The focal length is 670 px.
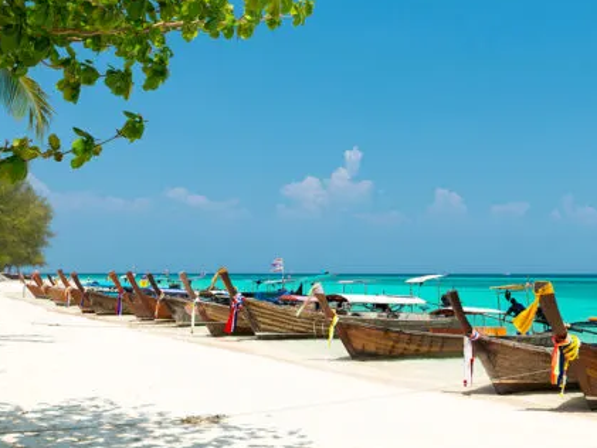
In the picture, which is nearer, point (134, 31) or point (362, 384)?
point (134, 31)

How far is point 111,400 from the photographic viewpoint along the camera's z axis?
10.5 metres

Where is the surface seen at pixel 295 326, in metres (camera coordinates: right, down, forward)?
(-0.03, 3.54, 23.82)

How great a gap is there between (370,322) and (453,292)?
8932mm

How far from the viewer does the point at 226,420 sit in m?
9.20

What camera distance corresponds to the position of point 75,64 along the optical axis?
4.99 meters

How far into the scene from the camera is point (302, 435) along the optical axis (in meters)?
8.24

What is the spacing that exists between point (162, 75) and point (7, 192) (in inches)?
2284

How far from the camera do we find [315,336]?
24.0 meters

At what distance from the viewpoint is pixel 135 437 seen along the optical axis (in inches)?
315

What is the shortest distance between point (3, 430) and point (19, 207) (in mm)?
62646

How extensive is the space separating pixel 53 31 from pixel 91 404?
6720 millimetres

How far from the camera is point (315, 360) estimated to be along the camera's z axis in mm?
18427

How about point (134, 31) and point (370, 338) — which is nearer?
point (134, 31)

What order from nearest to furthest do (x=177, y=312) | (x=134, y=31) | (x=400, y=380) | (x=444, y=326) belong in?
(x=134, y=31) → (x=400, y=380) → (x=444, y=326) → (x=177, y=312)

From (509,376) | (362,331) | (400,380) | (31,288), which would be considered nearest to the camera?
(509,376)

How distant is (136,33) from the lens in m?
5.14

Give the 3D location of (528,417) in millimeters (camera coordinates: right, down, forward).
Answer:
(3420, 2878, 9855)

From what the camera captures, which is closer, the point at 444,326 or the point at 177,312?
the point at 444,326

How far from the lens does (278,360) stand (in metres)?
17.9

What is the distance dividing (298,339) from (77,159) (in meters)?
20.4

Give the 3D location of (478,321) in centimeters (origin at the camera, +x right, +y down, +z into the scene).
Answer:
(1058, 570, 3891)

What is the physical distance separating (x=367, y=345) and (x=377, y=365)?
0.75m
